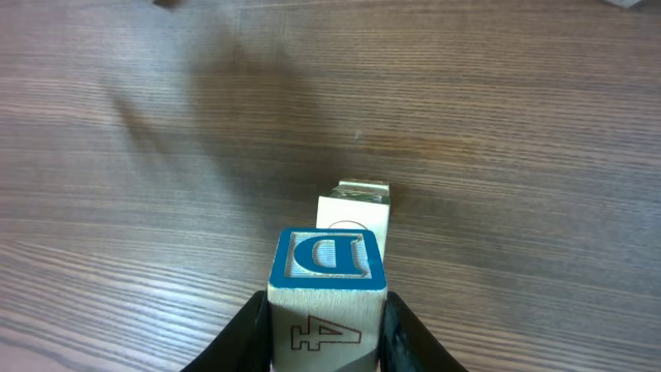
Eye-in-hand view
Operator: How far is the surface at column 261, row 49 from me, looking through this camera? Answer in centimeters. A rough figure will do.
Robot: Roughly 26 centimeters.
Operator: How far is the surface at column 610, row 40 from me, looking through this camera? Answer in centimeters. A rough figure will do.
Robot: Roughly 22 centimeters.
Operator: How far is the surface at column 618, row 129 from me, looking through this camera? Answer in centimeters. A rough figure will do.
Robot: Roughly 22 centimeters.
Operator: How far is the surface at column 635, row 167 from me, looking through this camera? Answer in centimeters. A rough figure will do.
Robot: Roughly 22 centimeters.
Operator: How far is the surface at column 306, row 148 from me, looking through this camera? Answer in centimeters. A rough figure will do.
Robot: Roughly 26 centimeters.
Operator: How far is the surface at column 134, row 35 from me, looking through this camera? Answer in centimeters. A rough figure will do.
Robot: Roughly 28 centimeters.
